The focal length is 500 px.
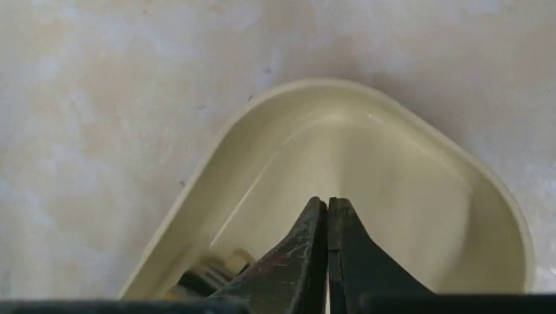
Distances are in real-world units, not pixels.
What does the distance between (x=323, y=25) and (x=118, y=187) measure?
104 millimetres

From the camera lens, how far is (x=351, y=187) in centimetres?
18.1

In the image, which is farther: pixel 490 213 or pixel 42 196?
pixel 42 196

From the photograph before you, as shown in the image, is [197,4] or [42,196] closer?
[197,4]

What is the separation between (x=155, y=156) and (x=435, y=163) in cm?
10.8

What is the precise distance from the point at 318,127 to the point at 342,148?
0.012 meters

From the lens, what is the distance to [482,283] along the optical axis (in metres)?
0.164

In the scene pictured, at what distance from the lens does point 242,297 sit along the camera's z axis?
0.254 feet

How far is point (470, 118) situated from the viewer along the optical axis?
170 mm

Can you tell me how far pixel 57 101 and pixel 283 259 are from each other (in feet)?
0.498

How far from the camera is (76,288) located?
0.217m

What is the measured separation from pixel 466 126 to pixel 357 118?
39mm

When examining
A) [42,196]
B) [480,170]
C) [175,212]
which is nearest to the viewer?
[480,170]

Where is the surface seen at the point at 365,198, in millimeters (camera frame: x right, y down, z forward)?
(32, 15, 180)

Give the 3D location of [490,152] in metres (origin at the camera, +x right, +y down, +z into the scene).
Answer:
(0.076, -0.001, 0.169)

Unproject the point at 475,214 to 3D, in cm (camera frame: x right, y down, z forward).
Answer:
(6.9, 2.0, 16.7)

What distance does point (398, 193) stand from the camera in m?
0.176

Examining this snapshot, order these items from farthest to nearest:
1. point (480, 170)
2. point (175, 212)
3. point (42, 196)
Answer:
point (42, 196) → point (175, 212) → point (480, 170)

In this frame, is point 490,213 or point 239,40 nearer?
point 490,213

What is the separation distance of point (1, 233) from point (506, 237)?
20.1 centimetres

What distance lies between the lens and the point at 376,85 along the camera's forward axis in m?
0.178

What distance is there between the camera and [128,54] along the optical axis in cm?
20.3

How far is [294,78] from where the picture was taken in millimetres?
186
